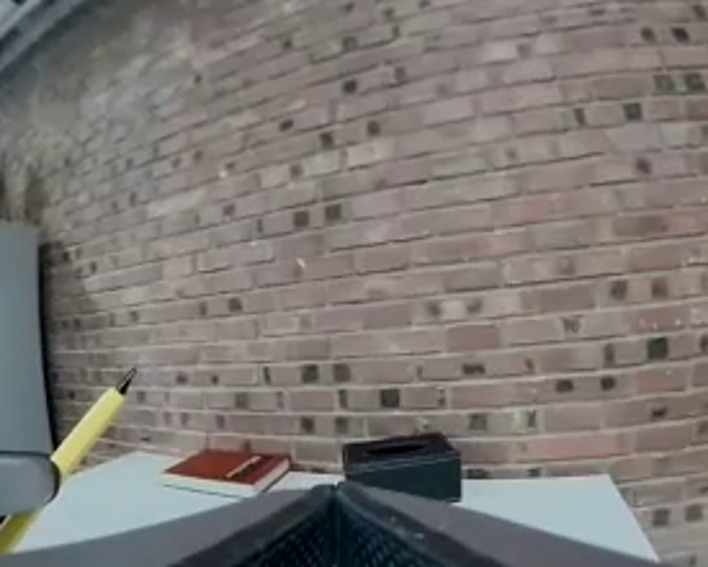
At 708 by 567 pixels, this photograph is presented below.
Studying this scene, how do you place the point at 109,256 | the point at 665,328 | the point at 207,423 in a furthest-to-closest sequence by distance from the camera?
the point at 109,256 > the point at 207,423 > the point at 665,328

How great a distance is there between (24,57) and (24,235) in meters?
1.146

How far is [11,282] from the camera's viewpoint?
98.7 cm

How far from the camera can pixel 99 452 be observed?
40.94 inches

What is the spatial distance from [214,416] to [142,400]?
0.258m

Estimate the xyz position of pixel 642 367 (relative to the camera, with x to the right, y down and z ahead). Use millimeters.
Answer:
(544, 156, 634)

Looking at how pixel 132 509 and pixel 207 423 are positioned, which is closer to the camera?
pixel 132 509

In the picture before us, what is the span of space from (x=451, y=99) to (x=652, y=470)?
2.801ft

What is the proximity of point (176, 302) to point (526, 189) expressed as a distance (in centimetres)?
87.0

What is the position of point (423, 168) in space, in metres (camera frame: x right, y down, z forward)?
(0.144, -0.238, 0.785)

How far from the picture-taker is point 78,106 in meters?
1.176

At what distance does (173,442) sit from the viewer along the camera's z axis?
94.3 cm

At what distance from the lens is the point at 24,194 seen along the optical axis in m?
1.259

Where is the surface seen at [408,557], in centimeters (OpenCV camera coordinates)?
(1.2, 5.9, 7.3)

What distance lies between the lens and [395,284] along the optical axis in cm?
79.1

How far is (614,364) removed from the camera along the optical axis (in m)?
0.651

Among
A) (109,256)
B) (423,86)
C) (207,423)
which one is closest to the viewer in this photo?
(423,86)

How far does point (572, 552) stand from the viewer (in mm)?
66

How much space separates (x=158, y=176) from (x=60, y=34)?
1121 mm

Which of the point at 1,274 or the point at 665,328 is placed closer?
the point at 665,328

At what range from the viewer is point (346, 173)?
2.743 feet

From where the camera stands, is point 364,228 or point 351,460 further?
point 364,228

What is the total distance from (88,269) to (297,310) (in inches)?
29.76
